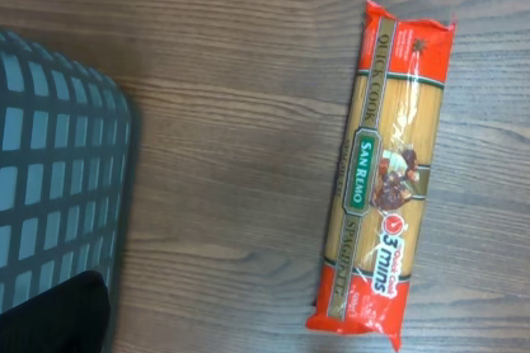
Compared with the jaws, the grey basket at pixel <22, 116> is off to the left.
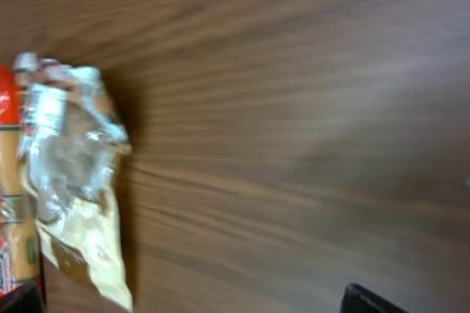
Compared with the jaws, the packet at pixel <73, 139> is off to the left.
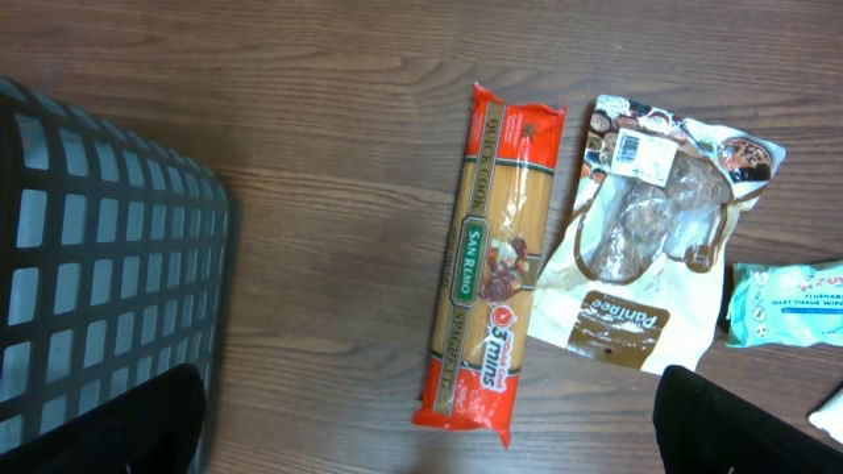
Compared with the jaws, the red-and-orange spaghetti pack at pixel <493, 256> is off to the right.
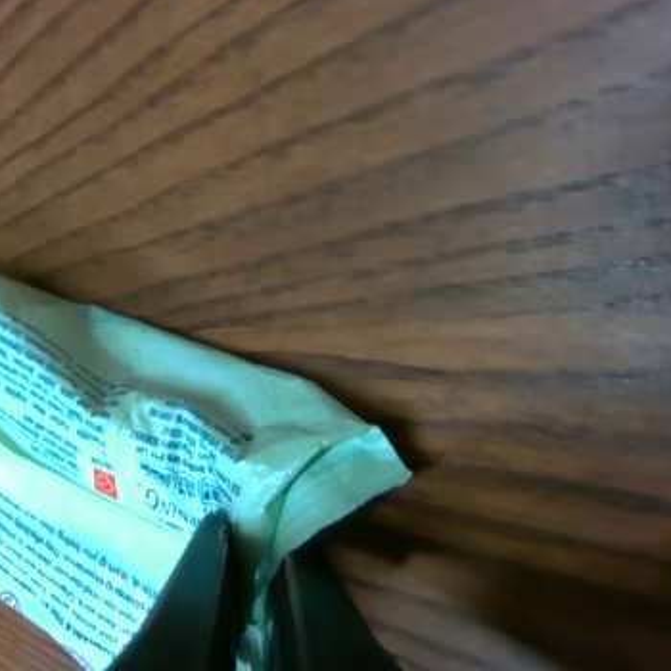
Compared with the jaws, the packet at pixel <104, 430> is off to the left.
